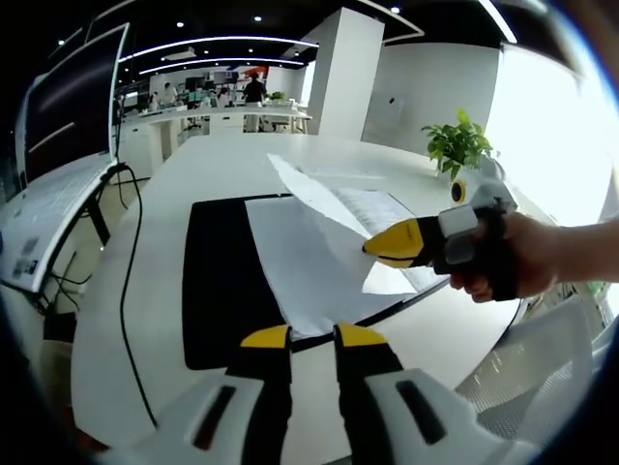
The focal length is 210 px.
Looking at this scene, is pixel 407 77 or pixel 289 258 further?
pixel 407 77

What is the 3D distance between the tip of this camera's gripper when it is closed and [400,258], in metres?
0.093

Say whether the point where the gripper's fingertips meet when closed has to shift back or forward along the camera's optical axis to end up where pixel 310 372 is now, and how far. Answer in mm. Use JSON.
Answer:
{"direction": "forward", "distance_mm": 51}

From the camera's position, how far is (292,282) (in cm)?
25.3

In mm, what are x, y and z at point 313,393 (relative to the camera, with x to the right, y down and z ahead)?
(2, 152, 149)

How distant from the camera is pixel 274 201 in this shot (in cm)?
40.8

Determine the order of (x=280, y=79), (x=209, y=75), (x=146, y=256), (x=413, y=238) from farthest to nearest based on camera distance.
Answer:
(x=280, y=79)
(x=209, y=75)
(x=146, y=256)
(x=413, y=238)

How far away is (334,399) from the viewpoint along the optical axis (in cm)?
14.5

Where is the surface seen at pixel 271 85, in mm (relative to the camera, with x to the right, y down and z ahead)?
(-1336, -4799, 5315)

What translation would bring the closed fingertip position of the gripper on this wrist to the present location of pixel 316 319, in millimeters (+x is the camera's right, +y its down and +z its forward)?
(2, 39, 100)

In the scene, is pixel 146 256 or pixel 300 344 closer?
pixel 300 344

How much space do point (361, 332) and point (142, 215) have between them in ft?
1.435

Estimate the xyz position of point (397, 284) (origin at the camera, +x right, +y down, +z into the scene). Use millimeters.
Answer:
(121, 74, 266)

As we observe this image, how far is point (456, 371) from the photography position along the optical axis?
0.529 ft

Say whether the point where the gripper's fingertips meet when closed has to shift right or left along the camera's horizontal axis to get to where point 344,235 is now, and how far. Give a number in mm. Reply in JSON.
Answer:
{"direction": "right", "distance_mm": 27}

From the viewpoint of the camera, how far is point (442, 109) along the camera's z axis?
1.982 m

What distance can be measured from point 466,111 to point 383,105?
1.561 m

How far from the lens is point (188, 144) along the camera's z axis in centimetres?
71.7

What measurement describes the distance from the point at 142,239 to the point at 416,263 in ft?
1.299

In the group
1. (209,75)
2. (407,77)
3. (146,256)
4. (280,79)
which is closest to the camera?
(146,256)

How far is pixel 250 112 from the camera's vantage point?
6.477ft

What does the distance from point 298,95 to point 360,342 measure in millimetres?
7126

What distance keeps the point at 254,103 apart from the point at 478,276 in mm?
4781

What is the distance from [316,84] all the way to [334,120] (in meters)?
0.655

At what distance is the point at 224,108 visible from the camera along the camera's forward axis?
7.827ft

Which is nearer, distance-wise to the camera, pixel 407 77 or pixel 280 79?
pixel 407 77

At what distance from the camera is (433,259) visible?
0.511ft
